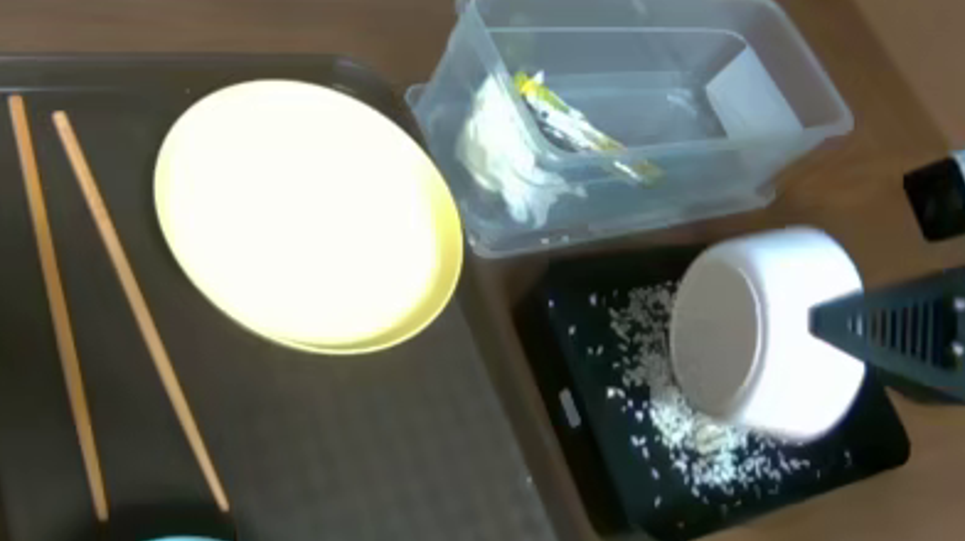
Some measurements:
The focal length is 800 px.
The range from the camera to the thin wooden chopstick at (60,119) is forty-four centimetres.
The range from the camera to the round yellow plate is forty-eight centimetres.
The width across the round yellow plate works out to eighteen centimetres.
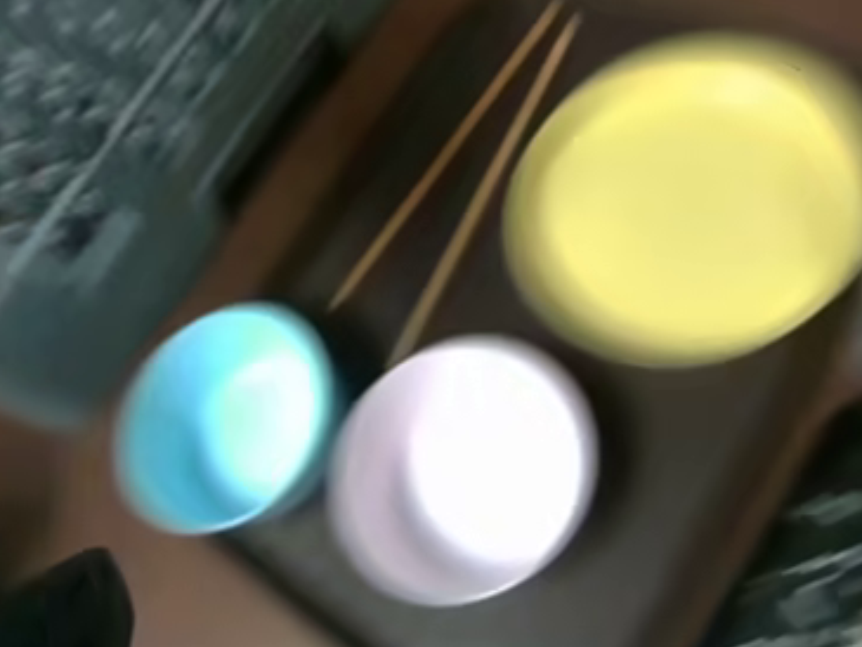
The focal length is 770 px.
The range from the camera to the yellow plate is forty-two centimetres.
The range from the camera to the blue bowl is forty-five centimetres.
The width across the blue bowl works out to twelve centimetres.
